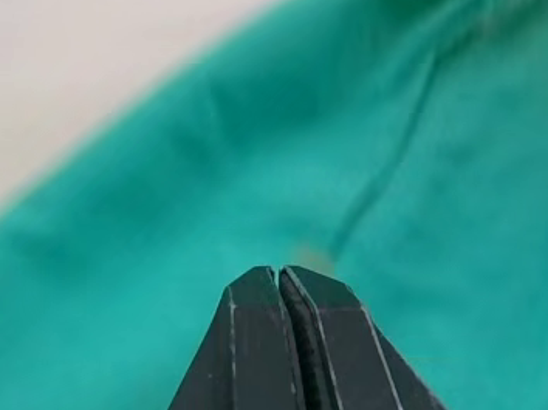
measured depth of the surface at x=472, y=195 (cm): 16
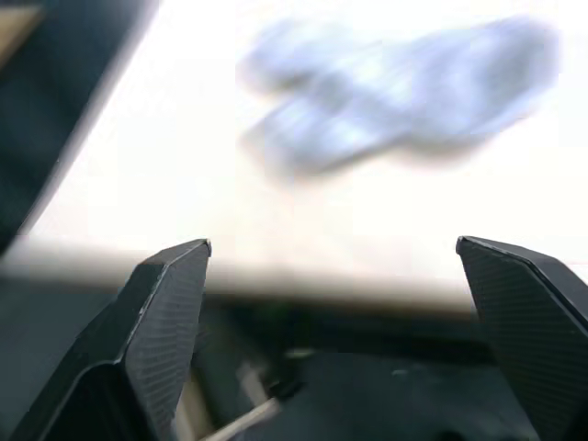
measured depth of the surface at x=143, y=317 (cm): 6
